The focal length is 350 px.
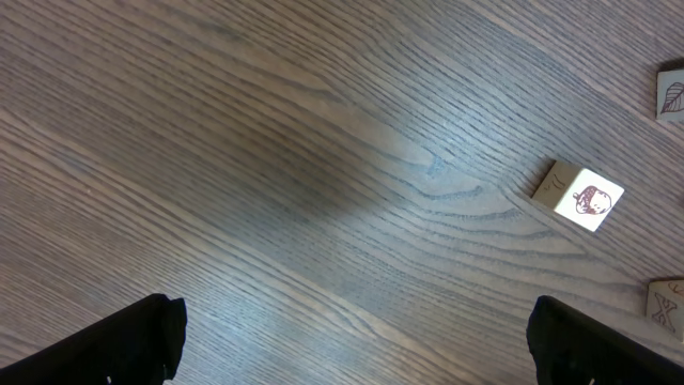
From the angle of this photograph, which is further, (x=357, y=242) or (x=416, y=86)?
(x=357, y=242)

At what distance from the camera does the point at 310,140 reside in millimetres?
230

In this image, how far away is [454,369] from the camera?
0.889ft

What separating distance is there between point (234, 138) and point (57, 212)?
14.1 centimetres

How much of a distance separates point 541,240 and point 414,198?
97mm

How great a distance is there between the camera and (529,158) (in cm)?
23.2

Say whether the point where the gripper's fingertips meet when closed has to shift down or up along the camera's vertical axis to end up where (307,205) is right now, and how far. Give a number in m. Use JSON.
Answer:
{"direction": "up", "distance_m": 0.025}

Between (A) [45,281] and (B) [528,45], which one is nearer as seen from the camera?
(B) [528,45]

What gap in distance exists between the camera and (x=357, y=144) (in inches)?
9.09

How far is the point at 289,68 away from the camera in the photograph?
220 millimetres

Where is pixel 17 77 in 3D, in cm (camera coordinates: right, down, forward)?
(-21.2, -7.5, 22.3)

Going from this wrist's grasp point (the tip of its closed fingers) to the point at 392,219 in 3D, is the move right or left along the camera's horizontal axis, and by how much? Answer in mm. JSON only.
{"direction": "right", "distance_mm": 35}

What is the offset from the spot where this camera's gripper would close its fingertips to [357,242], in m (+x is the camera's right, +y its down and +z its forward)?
(0.011, 0.001, 0.152)

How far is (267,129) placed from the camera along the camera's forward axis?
229 mm

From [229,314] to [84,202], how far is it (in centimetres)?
13.0

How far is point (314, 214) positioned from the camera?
242 millimetres

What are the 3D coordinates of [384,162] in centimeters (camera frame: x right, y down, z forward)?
(2.7, -2.1, 23.3)

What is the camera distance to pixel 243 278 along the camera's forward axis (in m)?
0.26

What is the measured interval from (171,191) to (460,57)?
0.694ft

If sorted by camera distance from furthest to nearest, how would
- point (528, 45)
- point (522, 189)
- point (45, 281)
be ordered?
point (45, 281) → point (522, 189) → point (528, 45)

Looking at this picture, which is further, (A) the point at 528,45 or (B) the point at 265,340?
(B) the point at 265,340

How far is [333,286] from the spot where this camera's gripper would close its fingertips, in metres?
0.16

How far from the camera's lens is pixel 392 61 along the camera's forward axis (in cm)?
21.8

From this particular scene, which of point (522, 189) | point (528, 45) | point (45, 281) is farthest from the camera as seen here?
point (45, 281)

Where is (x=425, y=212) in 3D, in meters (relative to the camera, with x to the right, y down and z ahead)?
(0.057, 0.013, 0.241)

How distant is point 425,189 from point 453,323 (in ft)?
0.35

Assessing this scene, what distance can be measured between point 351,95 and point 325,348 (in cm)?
18.9
